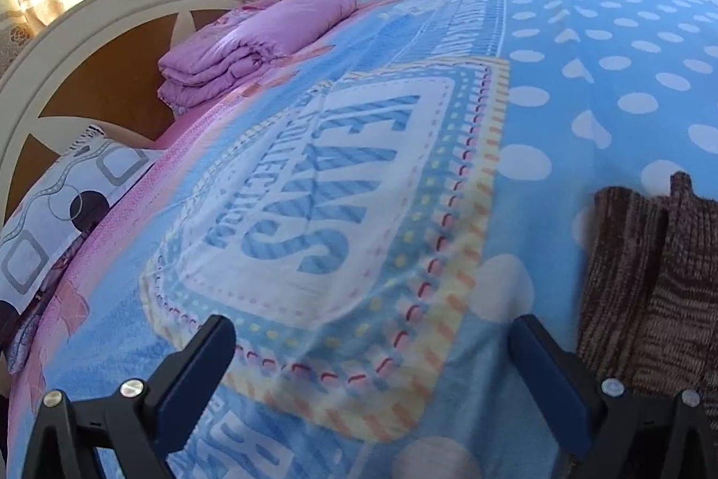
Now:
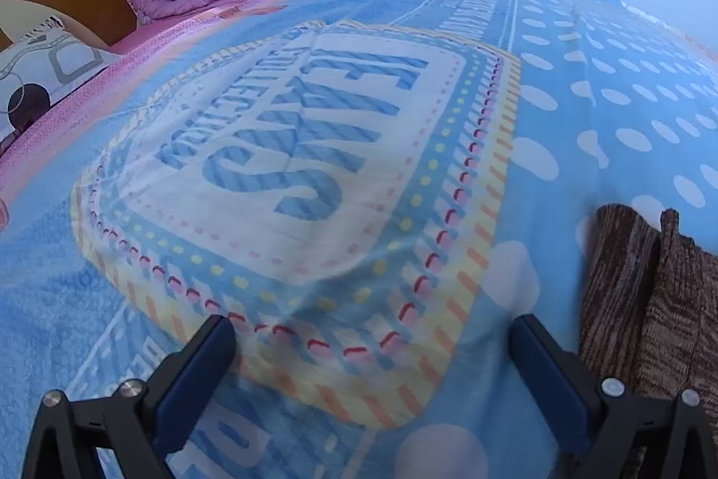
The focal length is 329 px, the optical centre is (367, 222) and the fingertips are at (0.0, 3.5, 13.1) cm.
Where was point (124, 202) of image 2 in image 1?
[183, 283]
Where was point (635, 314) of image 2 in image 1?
[643, 306]
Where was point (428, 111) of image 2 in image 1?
[421, 146]
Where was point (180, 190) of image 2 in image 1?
[226, 267]
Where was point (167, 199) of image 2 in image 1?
[216, 276]
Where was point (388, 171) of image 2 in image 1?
[386, 215]
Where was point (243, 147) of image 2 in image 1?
[272, 220]
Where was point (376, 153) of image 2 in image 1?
[376, 200]
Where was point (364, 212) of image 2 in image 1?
[365, 258]
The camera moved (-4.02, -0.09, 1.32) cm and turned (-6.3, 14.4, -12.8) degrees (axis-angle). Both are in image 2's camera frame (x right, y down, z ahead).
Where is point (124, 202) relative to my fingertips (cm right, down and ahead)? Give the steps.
In image 1: (183, 283)
Lens distortion: too large to triangulate
Depth by eye ≈ 15.9 cm
Right of the camera ≈ -14.7 cm
Down from the camera ≈ -1.3 cm
Offset = (right, down, depth) − fingertips = (-14.7, -1.3, 15.9) − (0.0, 3.5, 13.1) = (-14.7, -4.8, 2.8) cm
Would the fingertips close on that exact spot? no
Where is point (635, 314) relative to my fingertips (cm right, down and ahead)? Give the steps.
In image 1: (643, 306)
Lens distortion: too large to triangulate
Depth by eye ≈ 9.4 cm
Right of the camera ≈ 10.6 cm
Down from the camera ≈ 3.6 cm
Offset = (right, down, depth) − fingertips = (10.6, 3.6, 9.4) − (0.0, 3.5, 13.1) = (10.6, 0.1, -3.7) cm
Would the fingertips close on that exact spot? no
